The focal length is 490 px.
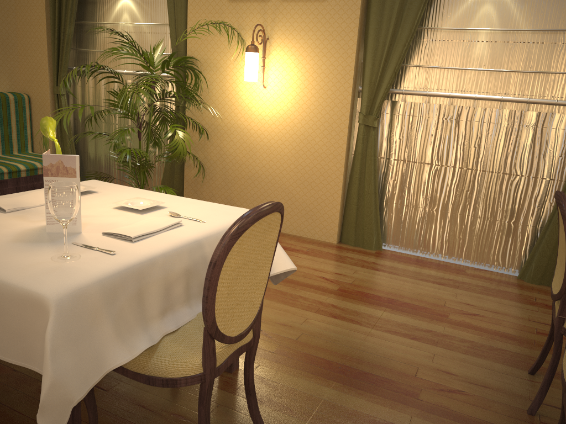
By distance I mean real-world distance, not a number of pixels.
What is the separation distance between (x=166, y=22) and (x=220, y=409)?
160 inches

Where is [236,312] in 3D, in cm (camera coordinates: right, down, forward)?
(-15, 32, 158)

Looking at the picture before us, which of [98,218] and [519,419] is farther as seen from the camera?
[519,419]

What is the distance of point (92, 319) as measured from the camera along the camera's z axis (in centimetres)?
134

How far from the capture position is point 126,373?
155 cm

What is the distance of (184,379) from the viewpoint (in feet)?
4.94

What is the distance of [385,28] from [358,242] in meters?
1.75

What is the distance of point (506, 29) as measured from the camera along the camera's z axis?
3571mm

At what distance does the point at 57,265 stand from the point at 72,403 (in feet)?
1.32

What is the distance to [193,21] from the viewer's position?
4497 millimetres

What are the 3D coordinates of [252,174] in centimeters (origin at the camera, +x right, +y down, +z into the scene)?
(-28, -35, 454)

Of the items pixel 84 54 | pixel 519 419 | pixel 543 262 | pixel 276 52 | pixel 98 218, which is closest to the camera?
pixel 98 218

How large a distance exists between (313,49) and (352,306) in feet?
7.16

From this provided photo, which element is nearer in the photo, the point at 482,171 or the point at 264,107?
the point at 482,171

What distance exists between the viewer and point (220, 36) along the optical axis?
441 cm

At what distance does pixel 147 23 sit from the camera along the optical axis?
4941mm

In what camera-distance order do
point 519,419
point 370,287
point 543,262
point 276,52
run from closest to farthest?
point 519,419 < point 370,287 < point 543,262 < point 276,52

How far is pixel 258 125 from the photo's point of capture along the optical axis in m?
4.41

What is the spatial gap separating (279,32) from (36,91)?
3.12m

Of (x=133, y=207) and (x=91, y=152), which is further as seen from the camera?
(x=91, y=152)

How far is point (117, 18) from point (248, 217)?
458 centimetres

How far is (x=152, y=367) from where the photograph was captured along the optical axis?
152 centimetres

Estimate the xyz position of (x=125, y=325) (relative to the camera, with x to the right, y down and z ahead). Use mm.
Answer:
(-469, 337, 1456)
